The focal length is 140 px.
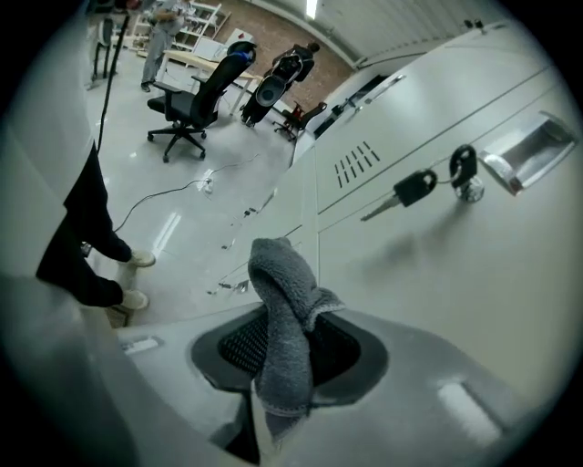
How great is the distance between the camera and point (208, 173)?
46.36 inches

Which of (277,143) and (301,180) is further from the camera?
(277,143)

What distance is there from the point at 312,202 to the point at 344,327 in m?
0.178

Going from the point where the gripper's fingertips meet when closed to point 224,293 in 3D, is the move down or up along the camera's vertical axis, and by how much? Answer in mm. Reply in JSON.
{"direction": "down", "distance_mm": 158}

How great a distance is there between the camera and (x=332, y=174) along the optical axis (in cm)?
19.8

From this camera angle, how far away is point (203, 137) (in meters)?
1.297

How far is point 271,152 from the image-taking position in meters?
2.087

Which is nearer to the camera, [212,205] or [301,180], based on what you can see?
[301,180]

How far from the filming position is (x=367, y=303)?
0.274 ft

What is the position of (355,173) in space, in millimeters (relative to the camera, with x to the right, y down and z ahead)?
(80, -75, 156)

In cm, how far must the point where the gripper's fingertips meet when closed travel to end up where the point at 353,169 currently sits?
17.3

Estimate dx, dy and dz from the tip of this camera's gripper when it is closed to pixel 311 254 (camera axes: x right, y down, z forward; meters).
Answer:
(0.031, -0.029, 0.053)

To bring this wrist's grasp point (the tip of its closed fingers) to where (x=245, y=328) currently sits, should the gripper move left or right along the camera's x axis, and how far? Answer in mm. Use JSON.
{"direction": "left", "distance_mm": 19}

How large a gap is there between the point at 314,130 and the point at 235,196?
3122 millimetres

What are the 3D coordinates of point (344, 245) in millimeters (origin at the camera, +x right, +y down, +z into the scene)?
(50, 12, 125)

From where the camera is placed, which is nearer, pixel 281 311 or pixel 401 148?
pixel 281 311

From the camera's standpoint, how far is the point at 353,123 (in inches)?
8.40

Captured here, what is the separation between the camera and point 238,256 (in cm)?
47.9

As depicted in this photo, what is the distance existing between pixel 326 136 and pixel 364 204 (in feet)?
0.900

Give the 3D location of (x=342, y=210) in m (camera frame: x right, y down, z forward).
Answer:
(0.058, -0.026, 0.149)

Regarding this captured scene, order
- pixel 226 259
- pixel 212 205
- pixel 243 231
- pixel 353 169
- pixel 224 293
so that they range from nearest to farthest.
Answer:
pixel 353 169 < pixel 224 293 < pixel 243 231 < pixel 226 259 < pixel 212 205

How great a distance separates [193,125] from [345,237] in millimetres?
1482

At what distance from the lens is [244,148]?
1.708 metres

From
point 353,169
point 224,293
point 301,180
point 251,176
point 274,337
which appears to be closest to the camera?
point 274,337

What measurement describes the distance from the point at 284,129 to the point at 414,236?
380.3cm

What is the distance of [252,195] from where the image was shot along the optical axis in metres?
1.427

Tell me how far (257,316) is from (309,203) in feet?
0.590
